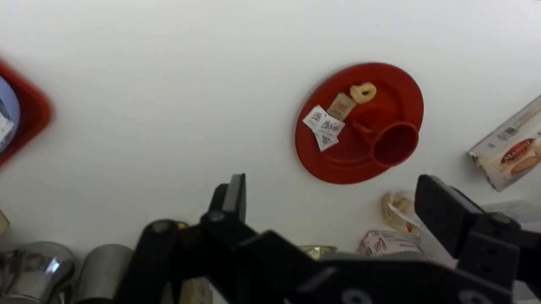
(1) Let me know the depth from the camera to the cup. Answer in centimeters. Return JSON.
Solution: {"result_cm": 60.3}
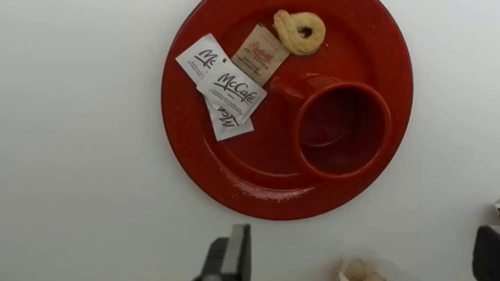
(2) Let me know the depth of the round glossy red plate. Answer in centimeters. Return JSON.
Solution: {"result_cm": 42.4}
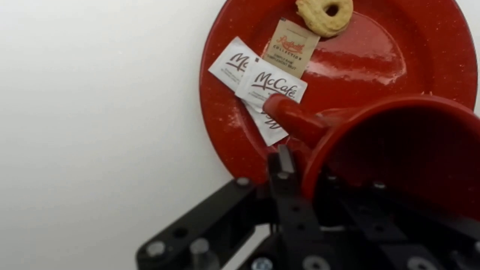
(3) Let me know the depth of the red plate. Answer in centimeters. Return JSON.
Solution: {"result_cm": 26.1}
